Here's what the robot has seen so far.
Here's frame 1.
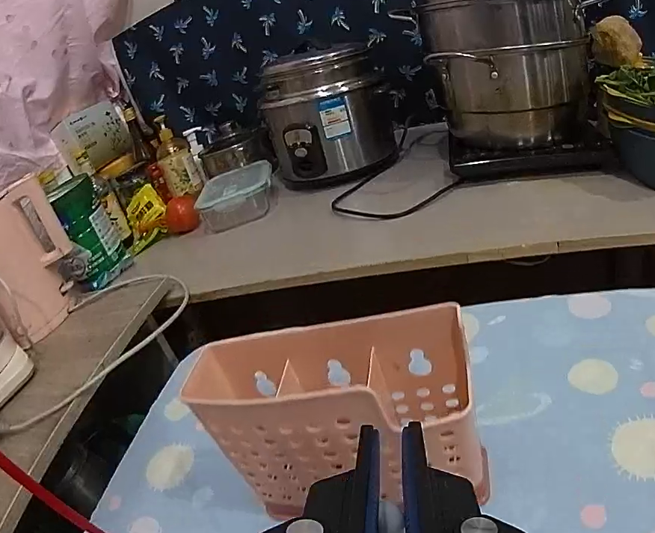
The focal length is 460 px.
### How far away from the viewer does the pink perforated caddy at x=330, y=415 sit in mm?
roughly 258 millimetres

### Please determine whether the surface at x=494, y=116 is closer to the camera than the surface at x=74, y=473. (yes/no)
no

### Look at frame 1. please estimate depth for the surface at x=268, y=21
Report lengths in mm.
roughly 1005 millimetres

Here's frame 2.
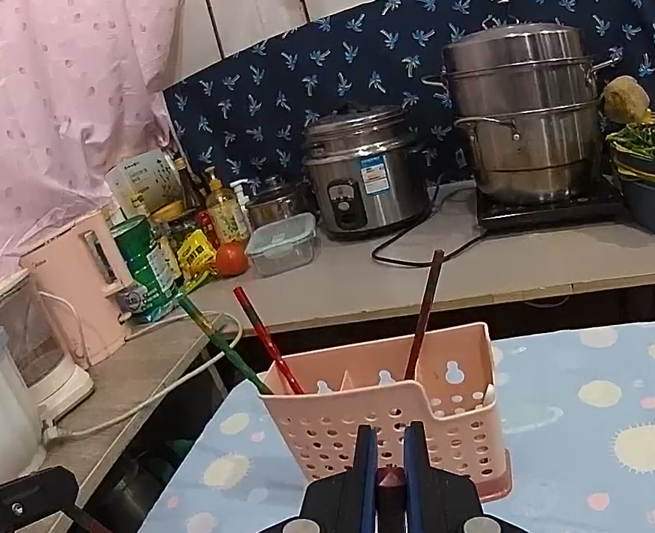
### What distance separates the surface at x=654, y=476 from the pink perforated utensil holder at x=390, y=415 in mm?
roughly 240 millimetres

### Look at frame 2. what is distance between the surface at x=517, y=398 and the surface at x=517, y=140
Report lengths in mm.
roughly 464 millimetres

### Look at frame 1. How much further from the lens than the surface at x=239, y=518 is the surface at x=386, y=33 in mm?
roughly 610 millimetres

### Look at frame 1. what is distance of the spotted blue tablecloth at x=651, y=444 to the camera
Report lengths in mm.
roughly 276 millimetres

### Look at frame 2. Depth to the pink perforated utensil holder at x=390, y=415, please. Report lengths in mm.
roughly 327 millimetres

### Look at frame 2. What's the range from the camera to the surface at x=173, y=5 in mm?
roughly 1191 millimetres

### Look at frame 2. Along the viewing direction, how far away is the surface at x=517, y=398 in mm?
roughly 451 millimetres

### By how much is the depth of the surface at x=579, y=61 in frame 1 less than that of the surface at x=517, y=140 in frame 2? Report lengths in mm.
107 millimetres

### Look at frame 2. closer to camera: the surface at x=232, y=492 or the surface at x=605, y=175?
the surface at x=232, y=492

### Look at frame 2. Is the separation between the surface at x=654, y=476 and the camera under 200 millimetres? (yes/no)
no

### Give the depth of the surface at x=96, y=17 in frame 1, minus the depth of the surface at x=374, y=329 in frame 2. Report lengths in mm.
262 millimetres

